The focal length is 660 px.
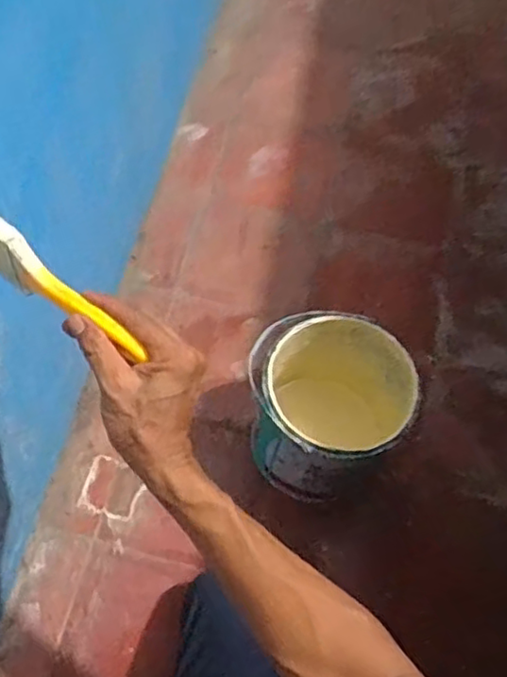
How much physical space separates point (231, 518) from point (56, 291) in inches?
8.17

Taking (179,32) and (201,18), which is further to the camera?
(201,18)

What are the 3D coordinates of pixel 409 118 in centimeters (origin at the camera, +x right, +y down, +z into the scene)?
(25.8, -36.1, 120.2)

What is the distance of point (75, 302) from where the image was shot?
18.70 inches

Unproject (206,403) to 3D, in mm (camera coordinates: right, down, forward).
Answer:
(-68, 96, 938)

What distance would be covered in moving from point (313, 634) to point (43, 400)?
0.453 m

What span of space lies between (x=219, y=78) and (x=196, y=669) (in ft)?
3.286

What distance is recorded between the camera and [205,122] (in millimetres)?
1208

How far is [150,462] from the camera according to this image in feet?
1.479

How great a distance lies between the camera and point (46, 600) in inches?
30.78

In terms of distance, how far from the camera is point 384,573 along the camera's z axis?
2.887 feet

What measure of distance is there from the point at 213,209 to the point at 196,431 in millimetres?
384

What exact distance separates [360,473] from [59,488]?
1.376 feet

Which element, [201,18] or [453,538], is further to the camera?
[201,18]

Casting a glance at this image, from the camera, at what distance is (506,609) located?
2.771 feet

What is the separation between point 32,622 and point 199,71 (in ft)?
3.209

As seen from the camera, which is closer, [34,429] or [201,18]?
[34,429]

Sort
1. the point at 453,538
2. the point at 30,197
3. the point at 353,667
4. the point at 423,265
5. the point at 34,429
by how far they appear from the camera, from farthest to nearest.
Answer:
the point at 423,265 > the point at 453,538 > the point at 34,429 > the point at 30,197 > the point at 353,667

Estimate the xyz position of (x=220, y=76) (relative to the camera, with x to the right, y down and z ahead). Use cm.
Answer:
(-6.3, -45.3, 124.5)

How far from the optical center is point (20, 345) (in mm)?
661

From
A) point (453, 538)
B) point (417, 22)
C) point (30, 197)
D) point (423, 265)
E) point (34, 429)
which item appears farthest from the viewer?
point (417, 22)

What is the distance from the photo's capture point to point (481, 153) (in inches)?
44.42

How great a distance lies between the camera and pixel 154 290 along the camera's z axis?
1.020 meters
